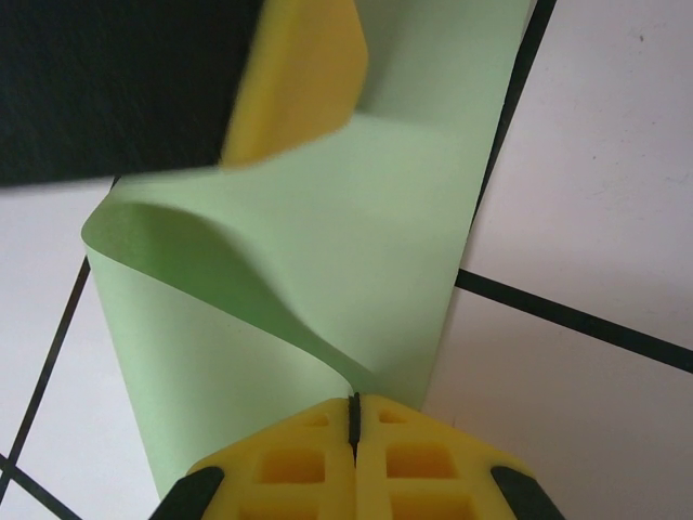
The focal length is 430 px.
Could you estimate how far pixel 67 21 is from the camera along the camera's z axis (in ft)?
0.133

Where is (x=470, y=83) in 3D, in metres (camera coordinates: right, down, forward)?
(0.028, -0.041, 0.097)

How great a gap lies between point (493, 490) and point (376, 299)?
0.049 meters

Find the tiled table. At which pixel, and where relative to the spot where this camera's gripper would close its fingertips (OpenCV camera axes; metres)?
(606,195), offset (0.050, -0.048, -0.008)

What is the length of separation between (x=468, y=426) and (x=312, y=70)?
74mm

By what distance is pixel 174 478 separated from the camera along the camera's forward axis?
4.28 inches

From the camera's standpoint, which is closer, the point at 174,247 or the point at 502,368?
the point at 502,368

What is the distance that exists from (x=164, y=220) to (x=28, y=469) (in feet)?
0.280

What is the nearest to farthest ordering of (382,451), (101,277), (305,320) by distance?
(382,451), (305,320), (101,277)

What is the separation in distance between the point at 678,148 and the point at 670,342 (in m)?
0.037

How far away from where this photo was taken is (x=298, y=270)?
0.346 ft

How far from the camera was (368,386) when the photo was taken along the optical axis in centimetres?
9.6

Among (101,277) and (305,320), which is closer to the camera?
(305,320)

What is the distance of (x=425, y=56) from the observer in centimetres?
10.1

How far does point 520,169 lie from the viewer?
3.60 inches

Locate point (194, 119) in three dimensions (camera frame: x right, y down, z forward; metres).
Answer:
(-0.018, -0.017, 0.050)

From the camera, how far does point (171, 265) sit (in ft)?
0.384

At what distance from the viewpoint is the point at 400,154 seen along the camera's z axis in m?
0.100
